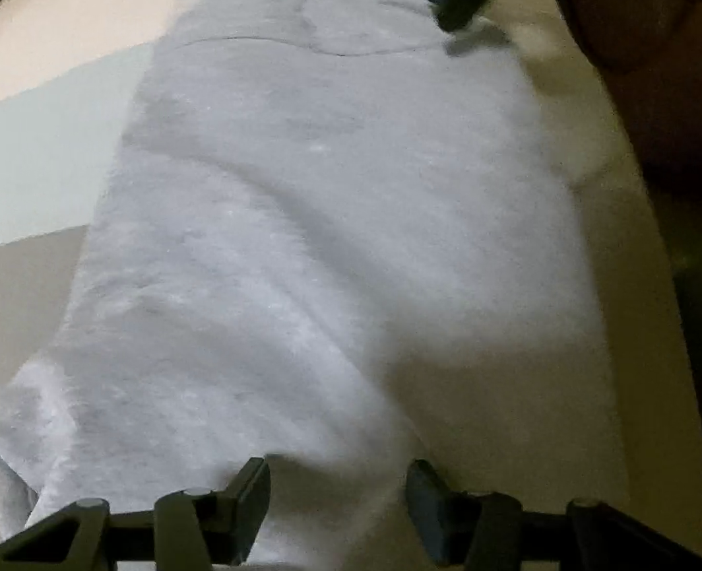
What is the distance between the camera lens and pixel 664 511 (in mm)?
159

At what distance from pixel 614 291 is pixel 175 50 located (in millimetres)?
321

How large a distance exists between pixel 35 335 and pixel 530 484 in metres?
0.252

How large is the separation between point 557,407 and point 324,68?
0.227 m

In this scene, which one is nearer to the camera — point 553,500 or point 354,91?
point 553,500

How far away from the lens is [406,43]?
288 millimetres

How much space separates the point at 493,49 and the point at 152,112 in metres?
0.215

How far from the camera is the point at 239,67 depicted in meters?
0.293

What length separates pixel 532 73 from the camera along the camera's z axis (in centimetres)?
27.1

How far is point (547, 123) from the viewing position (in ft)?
0.826

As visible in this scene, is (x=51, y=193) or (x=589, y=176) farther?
(x=51, y=193)

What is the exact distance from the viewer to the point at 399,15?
30.5 cm

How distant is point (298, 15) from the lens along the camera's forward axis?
0.319 metres

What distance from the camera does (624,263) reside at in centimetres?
21.1

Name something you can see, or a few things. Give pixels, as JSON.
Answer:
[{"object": "grey garment", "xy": [317, 252]}]

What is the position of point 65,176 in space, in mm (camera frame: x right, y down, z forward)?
(-184, -77, 284)

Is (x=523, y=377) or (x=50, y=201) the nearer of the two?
(x=523, y=377)

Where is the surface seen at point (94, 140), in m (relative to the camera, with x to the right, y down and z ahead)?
(-0.169, -0.102, 0.294)
